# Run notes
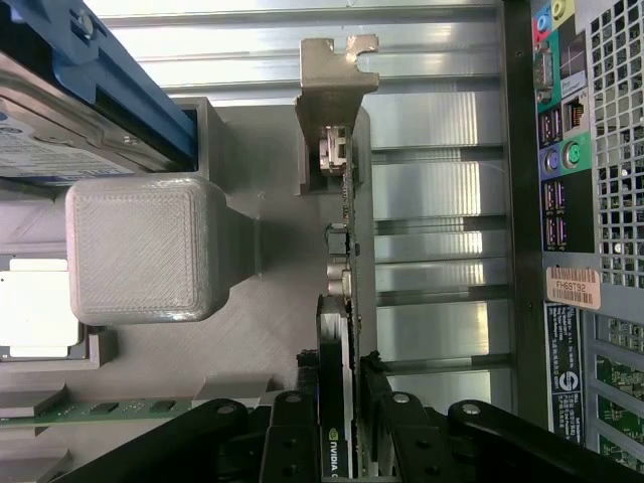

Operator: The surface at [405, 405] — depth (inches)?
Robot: Around 4.0 inches.
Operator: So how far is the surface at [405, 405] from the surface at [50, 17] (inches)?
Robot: Around 4.6 inches.
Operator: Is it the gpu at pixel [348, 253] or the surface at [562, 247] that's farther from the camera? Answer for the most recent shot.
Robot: The surface at [562, 247].
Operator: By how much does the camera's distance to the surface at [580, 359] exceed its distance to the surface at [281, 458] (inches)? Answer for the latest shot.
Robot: Around 5.2 inches.
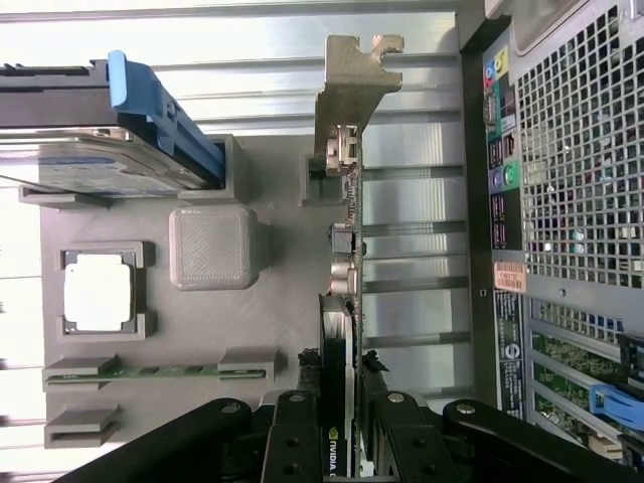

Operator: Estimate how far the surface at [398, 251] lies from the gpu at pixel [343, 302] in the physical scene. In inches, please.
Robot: Around 5.7 inches.
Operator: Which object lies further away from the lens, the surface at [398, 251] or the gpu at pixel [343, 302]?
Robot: The surface at [398, 251].
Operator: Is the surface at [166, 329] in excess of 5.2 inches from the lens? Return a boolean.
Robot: True
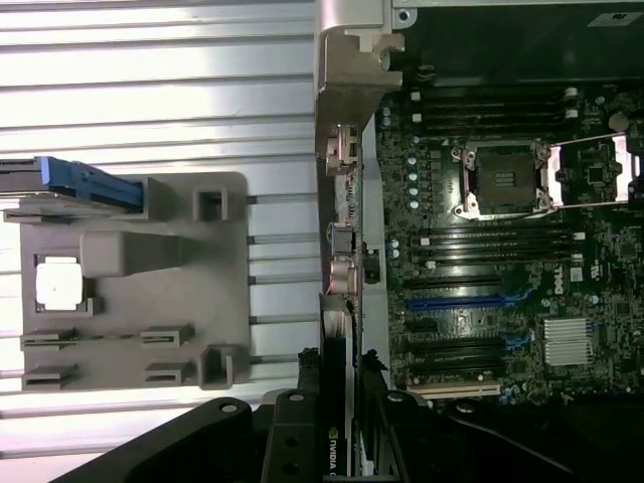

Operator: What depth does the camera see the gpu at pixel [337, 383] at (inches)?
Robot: Around 5.6 inches.
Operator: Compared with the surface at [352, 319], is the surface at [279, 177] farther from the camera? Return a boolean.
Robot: True
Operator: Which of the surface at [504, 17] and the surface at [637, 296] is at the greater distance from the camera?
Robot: The surface at [637, 296].
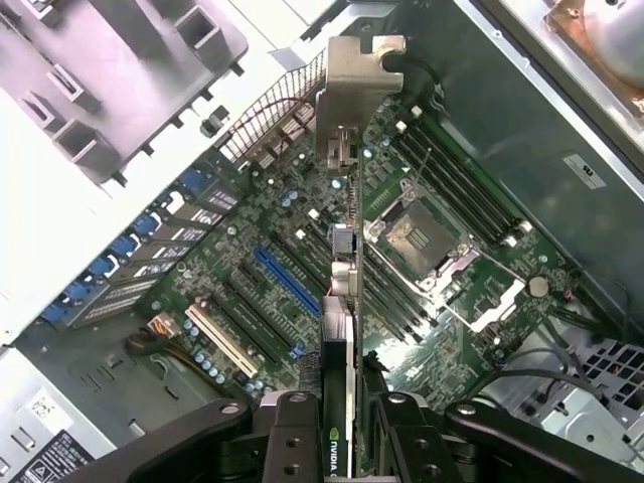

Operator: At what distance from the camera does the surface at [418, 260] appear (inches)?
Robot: Around 14.8 inches.
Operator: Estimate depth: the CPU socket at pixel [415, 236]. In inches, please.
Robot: Around 14.8 inches.
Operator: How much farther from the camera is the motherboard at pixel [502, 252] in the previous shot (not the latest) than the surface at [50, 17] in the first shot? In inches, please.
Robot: 11.9 inches.
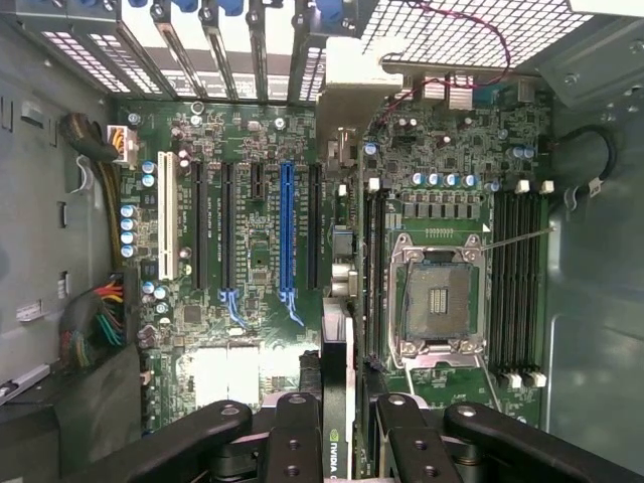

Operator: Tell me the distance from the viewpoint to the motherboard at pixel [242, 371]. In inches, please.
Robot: Around 11.2 inches.
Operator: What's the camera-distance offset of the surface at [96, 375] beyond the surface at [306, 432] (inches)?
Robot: Around 4.5 inches.
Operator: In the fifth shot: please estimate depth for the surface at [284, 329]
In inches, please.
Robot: Around 11.4 inches.
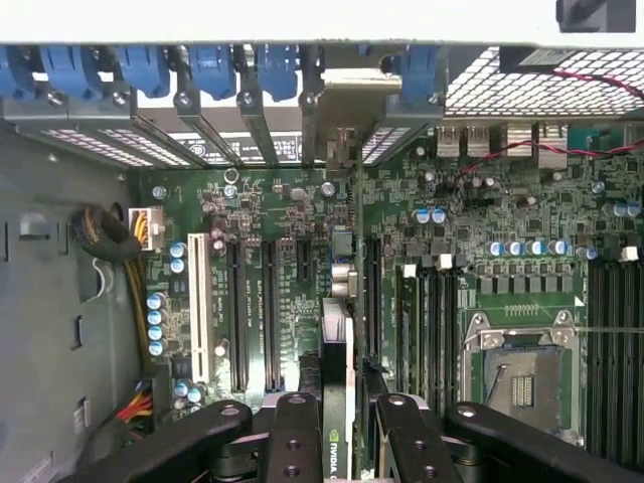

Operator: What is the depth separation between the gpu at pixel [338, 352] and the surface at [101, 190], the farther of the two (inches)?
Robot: Around 2.6 inches.
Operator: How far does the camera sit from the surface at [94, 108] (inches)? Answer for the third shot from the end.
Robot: Around 15.1 inches.
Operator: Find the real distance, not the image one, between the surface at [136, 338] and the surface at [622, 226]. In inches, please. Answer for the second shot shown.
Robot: Around 10.6 inches.
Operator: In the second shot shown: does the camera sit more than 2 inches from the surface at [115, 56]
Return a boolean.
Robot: True
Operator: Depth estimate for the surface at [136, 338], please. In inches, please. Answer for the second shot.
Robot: Around 10.2 inches.
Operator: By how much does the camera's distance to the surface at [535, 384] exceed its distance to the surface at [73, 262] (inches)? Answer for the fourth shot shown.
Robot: Around 6.7 inches.
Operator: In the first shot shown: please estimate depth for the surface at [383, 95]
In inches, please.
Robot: Around 8.8 inches.
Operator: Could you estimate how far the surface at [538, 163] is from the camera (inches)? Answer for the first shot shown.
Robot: Around 8.1 inches.
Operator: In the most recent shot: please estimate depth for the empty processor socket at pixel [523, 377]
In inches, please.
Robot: Around 9.8 inches.
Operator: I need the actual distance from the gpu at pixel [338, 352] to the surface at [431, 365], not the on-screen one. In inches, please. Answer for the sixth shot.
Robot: Around 5.3 inches.
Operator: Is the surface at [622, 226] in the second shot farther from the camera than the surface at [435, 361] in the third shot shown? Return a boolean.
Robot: False
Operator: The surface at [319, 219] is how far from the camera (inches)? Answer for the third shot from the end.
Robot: Around 14.5 inches.
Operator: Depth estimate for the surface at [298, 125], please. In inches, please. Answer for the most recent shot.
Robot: Around 6.0 inches.
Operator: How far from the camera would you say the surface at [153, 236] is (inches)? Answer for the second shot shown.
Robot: Around 10.7 inches.
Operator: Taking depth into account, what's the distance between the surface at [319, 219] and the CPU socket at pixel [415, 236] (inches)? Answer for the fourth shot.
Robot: Around 3.6 inches.
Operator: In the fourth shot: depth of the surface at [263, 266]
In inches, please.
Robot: Around 14.8 inches.
